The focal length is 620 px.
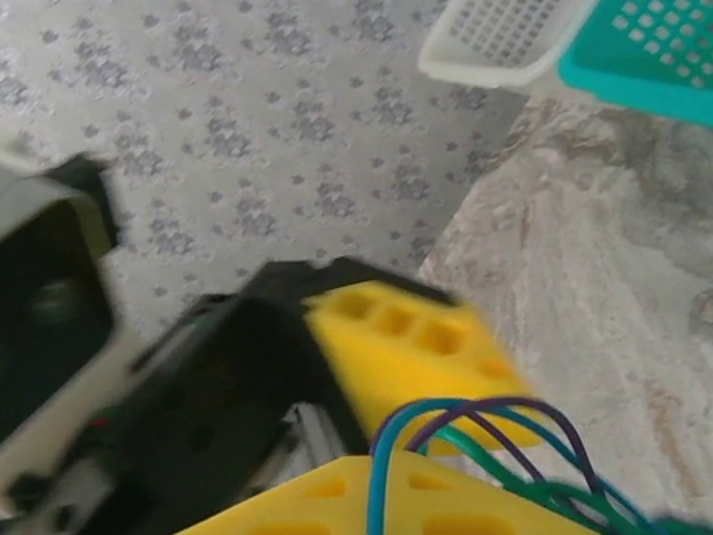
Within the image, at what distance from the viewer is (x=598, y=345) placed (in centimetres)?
39.9

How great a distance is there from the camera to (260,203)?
638 mm

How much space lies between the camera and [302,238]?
2.178 feet

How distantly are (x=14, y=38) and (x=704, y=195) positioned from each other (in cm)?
55.9

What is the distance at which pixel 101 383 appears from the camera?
0.150m

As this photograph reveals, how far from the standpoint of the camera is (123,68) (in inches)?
22.06

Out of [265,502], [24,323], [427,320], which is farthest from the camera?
[427,320]

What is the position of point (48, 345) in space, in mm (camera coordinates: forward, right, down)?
(122, -61, 15)

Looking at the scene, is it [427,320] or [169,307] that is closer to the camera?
[427,320]

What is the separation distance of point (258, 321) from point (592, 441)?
27.9 centimetres

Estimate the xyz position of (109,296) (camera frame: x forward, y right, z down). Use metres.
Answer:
(0.133, -0.053, 0.006)

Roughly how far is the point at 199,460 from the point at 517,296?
14.68 inches

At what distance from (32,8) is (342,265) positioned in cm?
49.9

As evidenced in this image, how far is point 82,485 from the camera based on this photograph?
142 millimetres

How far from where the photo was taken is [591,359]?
0.400m

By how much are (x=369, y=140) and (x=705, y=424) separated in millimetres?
427

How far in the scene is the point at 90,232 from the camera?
0.400 feet

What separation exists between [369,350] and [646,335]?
0.920 ft

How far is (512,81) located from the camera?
42.5 centimetres

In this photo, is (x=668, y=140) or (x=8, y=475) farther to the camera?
(x=668, y=140)

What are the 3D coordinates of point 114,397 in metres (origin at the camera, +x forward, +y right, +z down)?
(0.156, -0.061, 0.033)

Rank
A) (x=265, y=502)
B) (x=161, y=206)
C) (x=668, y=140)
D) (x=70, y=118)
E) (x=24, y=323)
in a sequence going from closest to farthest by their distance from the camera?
(x=265, y=502), (x=24, y=323), (x=668, y=140), (x=70, y=118), (x=161, y=206)

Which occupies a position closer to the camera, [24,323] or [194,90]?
[24,323]
